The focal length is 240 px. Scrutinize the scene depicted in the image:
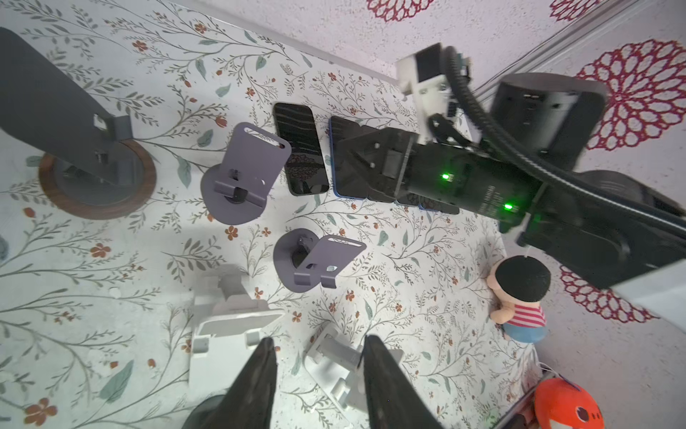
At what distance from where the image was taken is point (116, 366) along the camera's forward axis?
22.8cm

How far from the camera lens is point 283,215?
1.164 feet

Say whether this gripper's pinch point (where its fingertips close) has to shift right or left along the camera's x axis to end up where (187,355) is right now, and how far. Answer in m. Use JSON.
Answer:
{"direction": "left", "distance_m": 0.143}

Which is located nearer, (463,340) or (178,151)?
(178,151)

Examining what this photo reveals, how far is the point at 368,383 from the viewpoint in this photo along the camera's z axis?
87 mm

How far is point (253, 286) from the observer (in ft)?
1.010

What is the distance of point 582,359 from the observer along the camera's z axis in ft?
1.900

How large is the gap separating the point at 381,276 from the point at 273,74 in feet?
1.231

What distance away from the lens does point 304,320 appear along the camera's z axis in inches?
12.99

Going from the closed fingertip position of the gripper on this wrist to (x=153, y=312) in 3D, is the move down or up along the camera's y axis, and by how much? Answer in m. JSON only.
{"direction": "down", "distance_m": 0.047}

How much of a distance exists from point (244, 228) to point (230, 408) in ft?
0.888

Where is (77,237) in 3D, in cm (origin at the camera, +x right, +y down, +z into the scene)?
(-24.2, 2.3, 23.7)

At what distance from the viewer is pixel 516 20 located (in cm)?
53.9

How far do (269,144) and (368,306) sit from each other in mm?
282

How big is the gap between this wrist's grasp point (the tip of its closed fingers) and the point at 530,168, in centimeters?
18.3

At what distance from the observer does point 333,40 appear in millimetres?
511

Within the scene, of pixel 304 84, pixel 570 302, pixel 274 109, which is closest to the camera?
pixel 274 109

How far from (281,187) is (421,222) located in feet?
1.028

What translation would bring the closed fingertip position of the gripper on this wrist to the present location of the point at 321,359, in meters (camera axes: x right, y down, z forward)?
(-0.002, 0.122, 0.207)

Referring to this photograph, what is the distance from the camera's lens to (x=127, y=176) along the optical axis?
22.2 cm

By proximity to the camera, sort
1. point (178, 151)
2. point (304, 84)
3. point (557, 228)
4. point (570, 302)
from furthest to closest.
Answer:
point (570, 302) > point (304, 84) > point (178, 151) > point (557, 228)

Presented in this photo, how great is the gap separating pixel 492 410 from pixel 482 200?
0.484 m

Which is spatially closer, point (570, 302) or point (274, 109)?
point (274, 109)

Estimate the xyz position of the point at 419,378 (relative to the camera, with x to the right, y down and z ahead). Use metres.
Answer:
(0.030, 0.048, 0.074)

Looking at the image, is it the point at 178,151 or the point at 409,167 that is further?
the point at 178,151

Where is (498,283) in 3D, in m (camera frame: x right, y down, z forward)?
(0.393, 0.149, 0.535)

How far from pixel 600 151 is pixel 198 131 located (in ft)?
2.766
